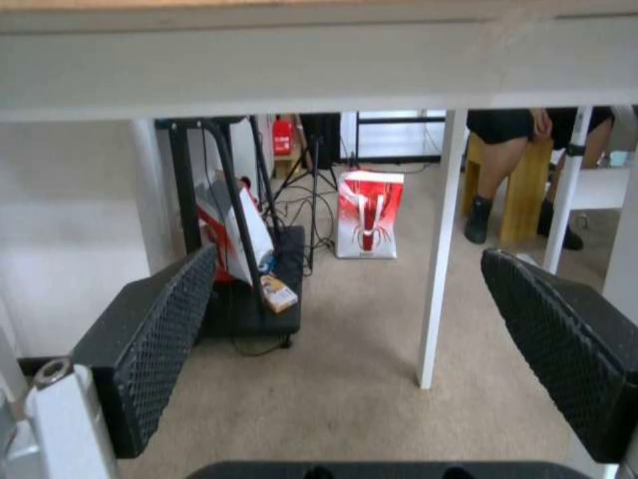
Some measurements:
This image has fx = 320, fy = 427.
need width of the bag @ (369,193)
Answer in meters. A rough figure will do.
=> Roughly 0.27 m
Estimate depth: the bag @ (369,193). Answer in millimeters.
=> Roughly 1506 mm
